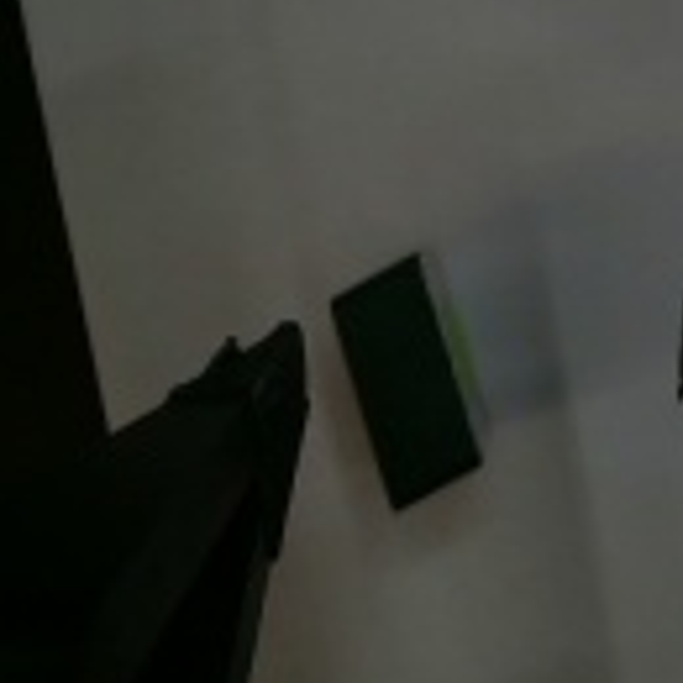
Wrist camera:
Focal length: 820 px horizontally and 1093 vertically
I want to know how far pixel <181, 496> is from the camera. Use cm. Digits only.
10
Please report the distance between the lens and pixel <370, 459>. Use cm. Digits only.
22
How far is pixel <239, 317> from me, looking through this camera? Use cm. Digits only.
23
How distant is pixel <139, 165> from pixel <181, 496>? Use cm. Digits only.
15
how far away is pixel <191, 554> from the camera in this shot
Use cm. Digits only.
10
